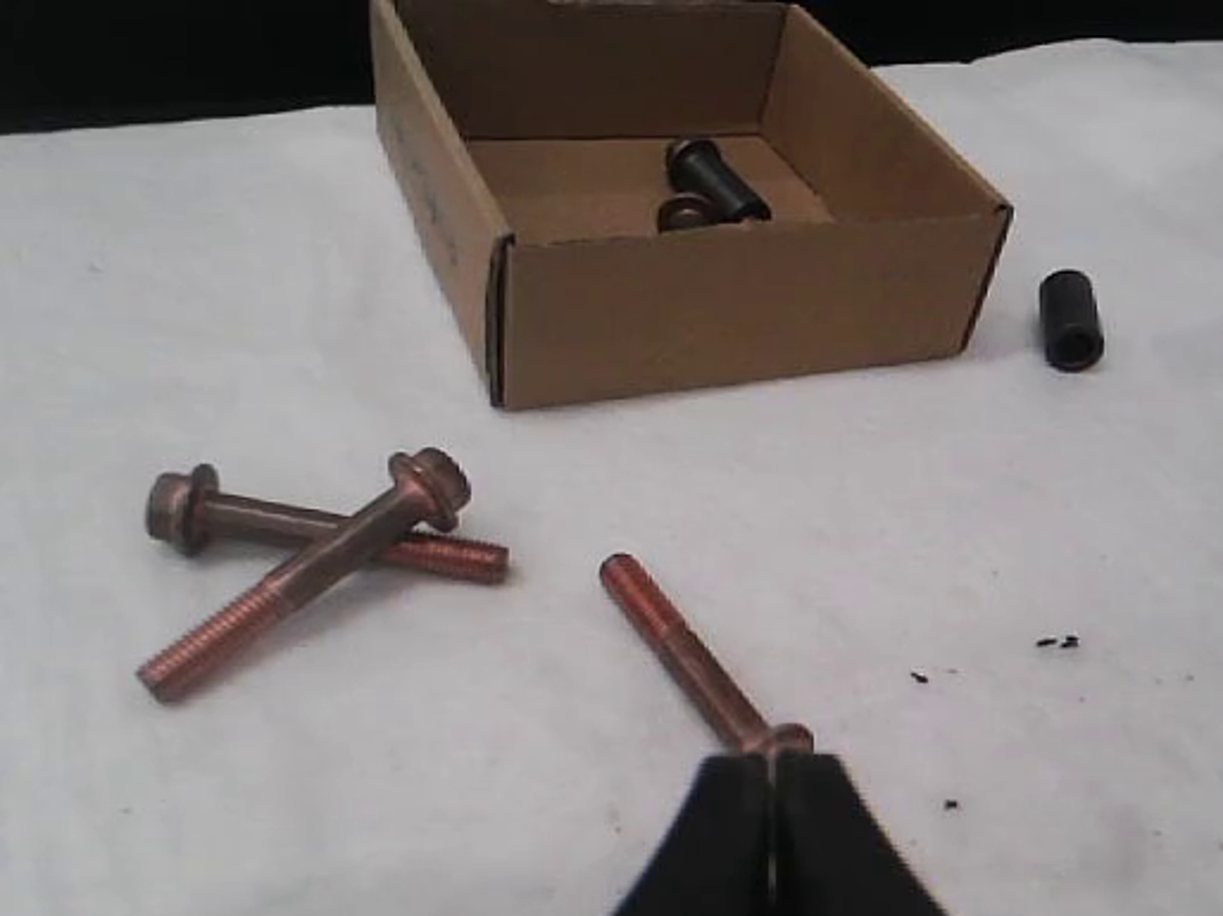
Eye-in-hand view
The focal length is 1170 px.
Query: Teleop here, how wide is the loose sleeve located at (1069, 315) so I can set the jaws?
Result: about 1.8cm
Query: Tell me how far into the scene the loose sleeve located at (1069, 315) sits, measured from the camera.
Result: about 36.3cm
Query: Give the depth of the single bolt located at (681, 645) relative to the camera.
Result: about 24.6cm
